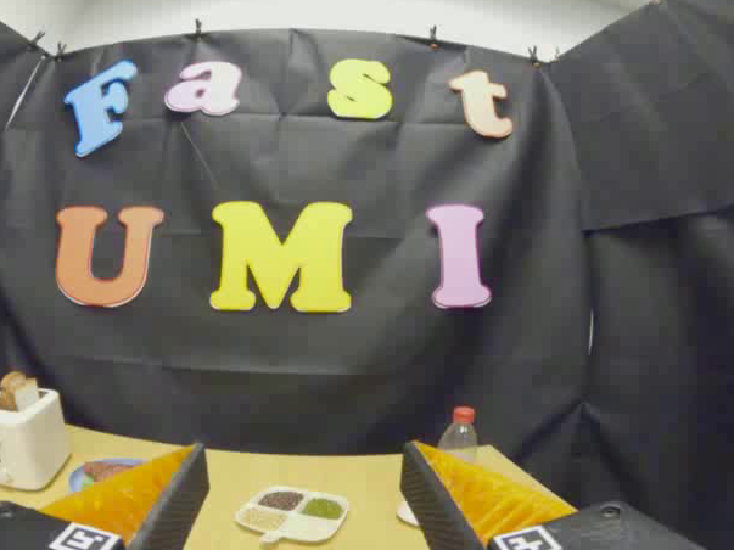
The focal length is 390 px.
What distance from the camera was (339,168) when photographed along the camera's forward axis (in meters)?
1.04

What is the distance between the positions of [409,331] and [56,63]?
160.9 cm

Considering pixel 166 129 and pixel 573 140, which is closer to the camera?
pixel 166 129

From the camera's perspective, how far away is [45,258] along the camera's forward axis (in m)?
0.81

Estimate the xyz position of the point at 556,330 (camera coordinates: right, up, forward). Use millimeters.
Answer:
(546, -177, 1017)

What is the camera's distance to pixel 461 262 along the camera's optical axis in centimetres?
104.9

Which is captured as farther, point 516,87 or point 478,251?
point 516,87

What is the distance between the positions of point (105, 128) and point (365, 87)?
32.06 inches

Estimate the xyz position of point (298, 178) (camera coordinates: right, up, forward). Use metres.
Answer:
(-0.177, 0.297, 1.009)

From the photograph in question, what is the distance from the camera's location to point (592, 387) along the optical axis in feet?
3.17

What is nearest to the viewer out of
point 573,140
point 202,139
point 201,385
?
point 201,385

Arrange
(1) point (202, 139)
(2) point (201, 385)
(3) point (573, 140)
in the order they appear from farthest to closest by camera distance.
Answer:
(3) point (573, 140), (1) point (202, 139), (2) point (201, 385)

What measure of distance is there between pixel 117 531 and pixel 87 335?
3.303 ft

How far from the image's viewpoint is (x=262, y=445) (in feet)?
2.89

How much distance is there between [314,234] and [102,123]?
2.535 ft

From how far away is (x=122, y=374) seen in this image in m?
0.83

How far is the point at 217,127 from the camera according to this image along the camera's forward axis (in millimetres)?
977

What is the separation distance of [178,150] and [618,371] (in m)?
1.41

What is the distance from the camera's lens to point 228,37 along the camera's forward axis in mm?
1014

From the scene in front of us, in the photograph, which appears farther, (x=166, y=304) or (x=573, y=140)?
(x=573, y=140)

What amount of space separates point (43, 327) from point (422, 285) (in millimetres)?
1045

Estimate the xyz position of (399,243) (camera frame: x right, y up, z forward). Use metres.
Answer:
(0.088, 0.094, 1.041)

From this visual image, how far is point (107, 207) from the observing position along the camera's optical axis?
34.84 inches
